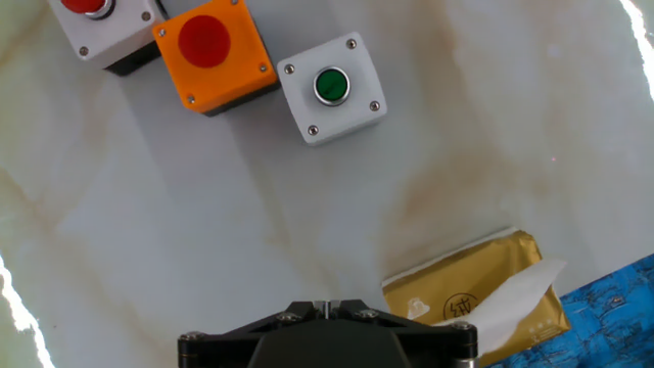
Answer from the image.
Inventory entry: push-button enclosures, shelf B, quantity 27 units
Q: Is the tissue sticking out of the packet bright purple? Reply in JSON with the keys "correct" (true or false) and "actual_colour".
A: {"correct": false, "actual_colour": "white"}
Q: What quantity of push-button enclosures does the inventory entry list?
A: The entry lists 27 units.
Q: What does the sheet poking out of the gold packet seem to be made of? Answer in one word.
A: Paper
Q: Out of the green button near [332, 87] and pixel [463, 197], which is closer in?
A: the green button near [332, 87]
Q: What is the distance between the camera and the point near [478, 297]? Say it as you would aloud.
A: forty centimetres
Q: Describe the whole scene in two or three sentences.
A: A black gripper reaches in from the bottom edge over a glossy, pale surface with brownish marbling. Three push-button boxes sit near the top left, two with red buttons and one with a green button. At the lower right are a gold packet with a white tissue pulled out and part of something with a blue pattern.
